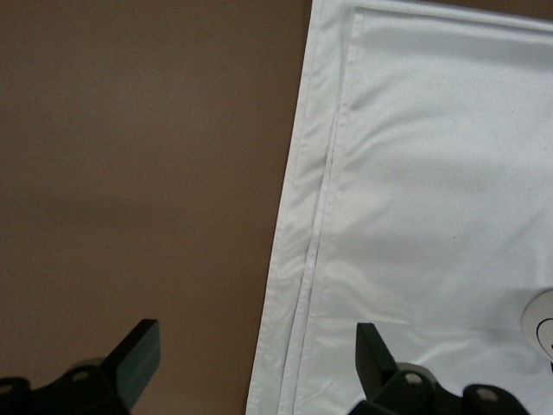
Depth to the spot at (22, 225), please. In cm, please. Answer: 40.1
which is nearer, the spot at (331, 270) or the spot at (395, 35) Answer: spot at (395, 35)
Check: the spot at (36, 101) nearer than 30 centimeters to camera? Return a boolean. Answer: false
